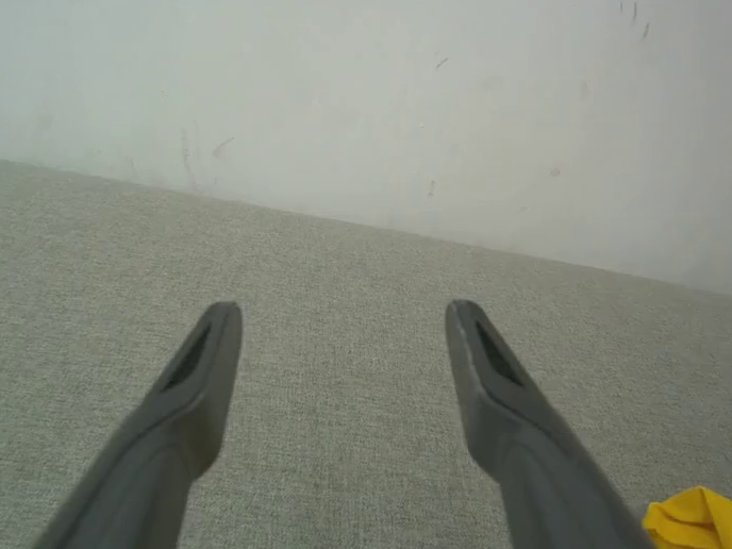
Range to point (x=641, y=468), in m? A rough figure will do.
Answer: About 0.26 m.
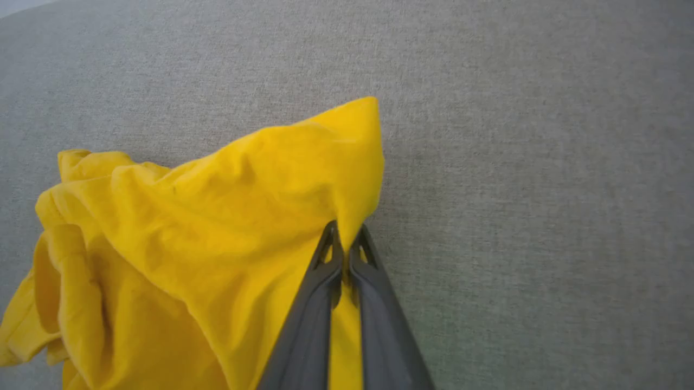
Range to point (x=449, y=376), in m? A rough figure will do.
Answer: About 0.13 m.
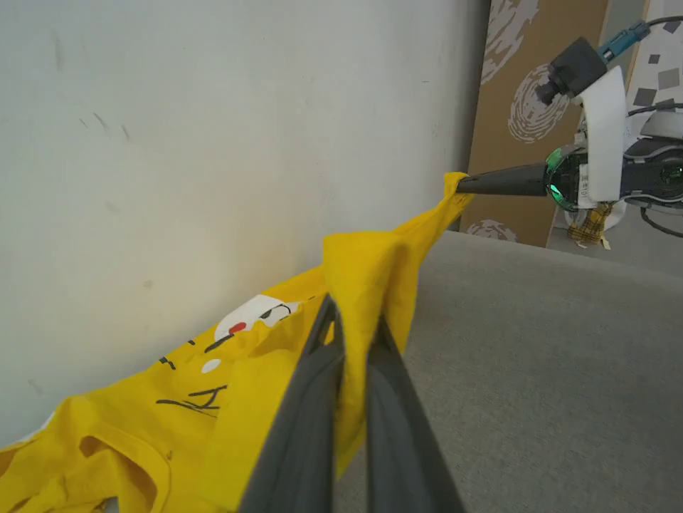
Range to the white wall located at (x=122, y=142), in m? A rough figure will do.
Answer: About 0.34 m.
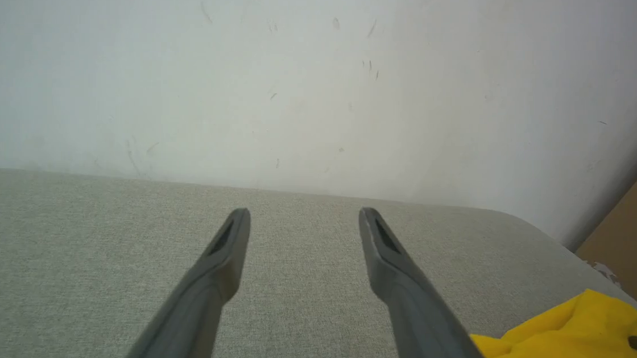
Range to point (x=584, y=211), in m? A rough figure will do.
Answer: About 0.87 m.
